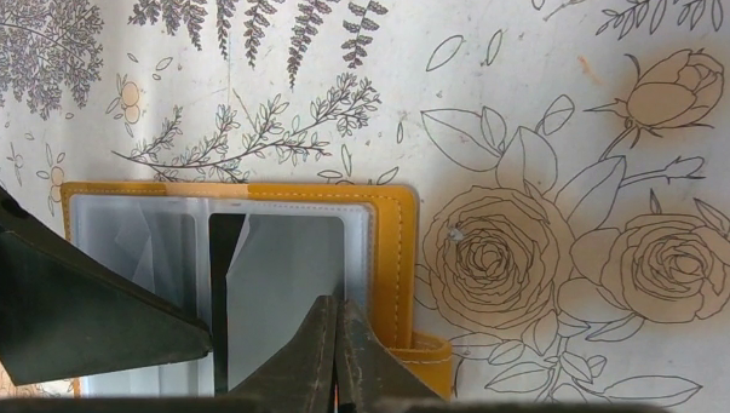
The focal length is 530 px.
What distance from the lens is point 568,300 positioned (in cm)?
13.3

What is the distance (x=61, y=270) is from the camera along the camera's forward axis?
0.163 meters

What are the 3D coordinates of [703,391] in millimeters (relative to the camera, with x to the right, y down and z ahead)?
(78, 43, 120)

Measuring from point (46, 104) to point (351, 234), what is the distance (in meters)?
0.169

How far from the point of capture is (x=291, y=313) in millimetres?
164

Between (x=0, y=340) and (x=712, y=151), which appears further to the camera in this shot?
(x=0, y=340)

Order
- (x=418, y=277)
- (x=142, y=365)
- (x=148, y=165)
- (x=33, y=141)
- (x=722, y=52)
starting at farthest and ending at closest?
(x=33, y=141) > (x=148, y=165) > (x=142, y=365) > (x=418, y=277) > (x=722, y=52)

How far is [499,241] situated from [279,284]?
0.228 ft

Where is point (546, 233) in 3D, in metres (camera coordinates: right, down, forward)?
(0.046, 0.007, 0.135)

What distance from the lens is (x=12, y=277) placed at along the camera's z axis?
163 mm

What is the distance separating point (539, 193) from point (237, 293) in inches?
3.94

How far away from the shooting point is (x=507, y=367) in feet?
0.462

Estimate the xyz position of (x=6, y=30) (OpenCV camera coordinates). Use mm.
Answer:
(-169, -83, 243)

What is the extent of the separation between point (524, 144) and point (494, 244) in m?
0.027

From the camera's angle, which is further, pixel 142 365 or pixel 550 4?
pixel 142 365

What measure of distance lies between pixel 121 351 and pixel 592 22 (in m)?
0.174

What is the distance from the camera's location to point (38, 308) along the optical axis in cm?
16.7

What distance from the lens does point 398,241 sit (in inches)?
5.92

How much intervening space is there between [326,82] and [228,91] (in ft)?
0.131

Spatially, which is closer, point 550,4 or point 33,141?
point 550,4

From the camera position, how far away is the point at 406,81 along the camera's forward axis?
15.2 centimetres

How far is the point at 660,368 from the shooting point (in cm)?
12.4

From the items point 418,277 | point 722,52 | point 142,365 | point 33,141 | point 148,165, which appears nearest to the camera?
point 722,52
